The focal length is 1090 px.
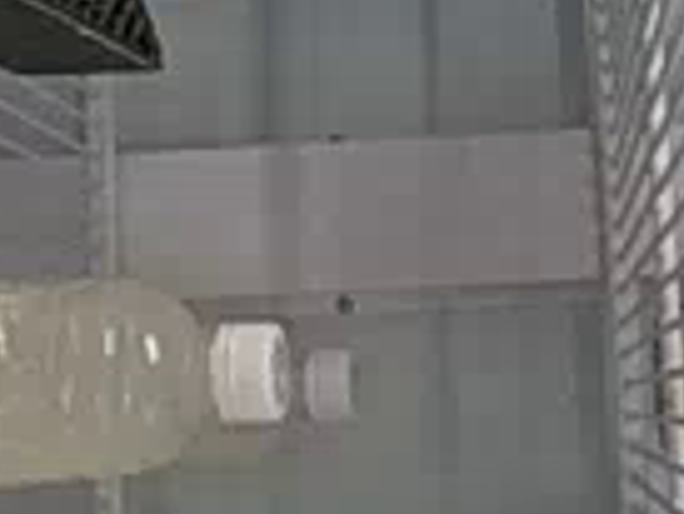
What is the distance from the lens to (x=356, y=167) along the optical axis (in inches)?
24.03

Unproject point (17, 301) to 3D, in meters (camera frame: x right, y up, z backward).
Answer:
(-0.092, -0.014, -0.334)

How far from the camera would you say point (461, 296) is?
603 millimetres

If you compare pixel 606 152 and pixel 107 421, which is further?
pixel 606 152

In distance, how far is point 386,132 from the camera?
631 mm

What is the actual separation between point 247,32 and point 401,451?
0.257 meters

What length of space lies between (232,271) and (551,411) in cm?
19.3

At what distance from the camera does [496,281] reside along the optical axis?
0.590 meters

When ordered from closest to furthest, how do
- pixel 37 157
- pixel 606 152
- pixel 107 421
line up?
pixel 107 421, pixel 606 152, pixel 37 157

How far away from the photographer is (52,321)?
1.070ft

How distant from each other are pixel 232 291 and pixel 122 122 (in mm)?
122

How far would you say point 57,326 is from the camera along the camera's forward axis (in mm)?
325

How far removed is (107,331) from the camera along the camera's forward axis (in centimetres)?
32.5

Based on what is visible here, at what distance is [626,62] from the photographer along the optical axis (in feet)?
1.780

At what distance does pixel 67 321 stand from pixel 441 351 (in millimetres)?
316

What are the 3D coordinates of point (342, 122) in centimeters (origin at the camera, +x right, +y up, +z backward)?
(0.2, 7.7, -63.6)

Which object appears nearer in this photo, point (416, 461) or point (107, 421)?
point (107, 421)

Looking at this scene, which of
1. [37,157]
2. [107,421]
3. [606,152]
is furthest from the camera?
[37,157]

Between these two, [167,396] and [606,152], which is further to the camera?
[606,152]

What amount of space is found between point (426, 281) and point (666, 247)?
0.205m

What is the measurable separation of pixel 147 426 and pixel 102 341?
2.8cm

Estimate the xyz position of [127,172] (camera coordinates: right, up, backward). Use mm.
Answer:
(-115, 46, -632)

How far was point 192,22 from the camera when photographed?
0.659 meters
